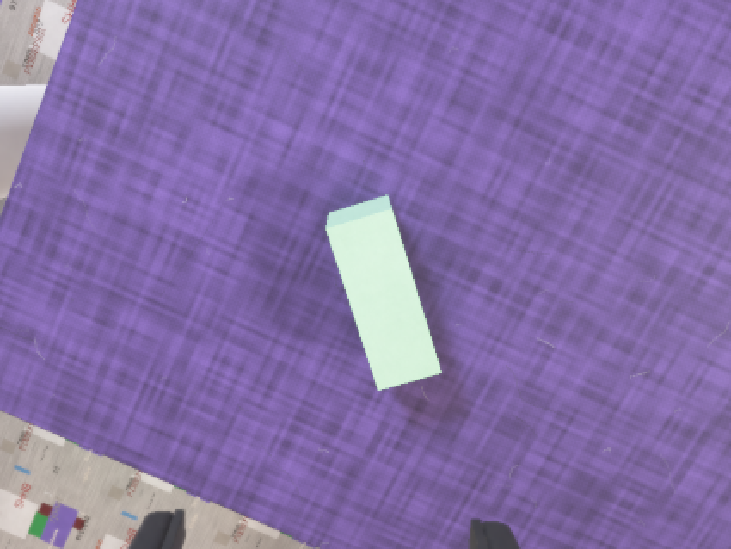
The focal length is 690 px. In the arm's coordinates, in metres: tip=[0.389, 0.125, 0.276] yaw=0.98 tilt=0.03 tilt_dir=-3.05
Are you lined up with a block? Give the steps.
Block: at (382, 293)
Spot straight below the gripper: (340, 291)
Error right in the picture ≈ 0.019 m
Error up in the picture ≈ 0.011 m
Picture right, in the arm's axes = (cos(yaw), sin(yaw)) = (cos(0.98), sin(0.98)) = (0.557, 0.830)
Picture up, in the arm's axes = (-sin(yaw), cos(yaw)) = (-0.830, 0.557)
Move = error right × picture right + error up × picture up = 0.019 × (0.557, 0.830) + 0.011 × (-0.830, 0.557) = (0.001, 0.022) m
Goal = tip + move = (0.389, 0.125) + (0.001, 0.022) = (0.390, 0.147) m
Distance to move = √(0.001² + 0.022²) = 0.022 m
Lined up (within 0.02 m)? 0.022 ≥ 0.02, so no
